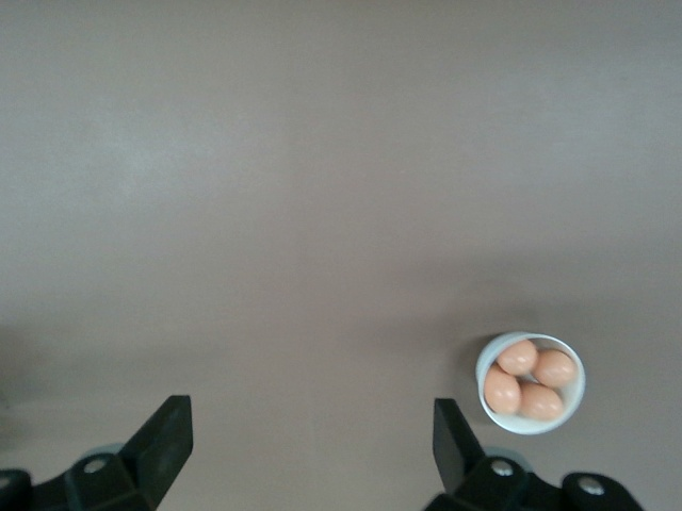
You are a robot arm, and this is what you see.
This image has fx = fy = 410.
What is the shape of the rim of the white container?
The rim of the white container is round.
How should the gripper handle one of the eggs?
It should grasp the egg gently and with minimal force, as the shell may crack.
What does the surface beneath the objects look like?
It is a plain, smooth, greyish-beige surface with soft shadows and faint reflections.
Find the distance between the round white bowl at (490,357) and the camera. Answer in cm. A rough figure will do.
46 cm
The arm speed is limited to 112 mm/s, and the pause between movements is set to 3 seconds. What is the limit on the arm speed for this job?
The arm speed is limited to 112 mm/s.
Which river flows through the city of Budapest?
The Danube flows through Budapest.
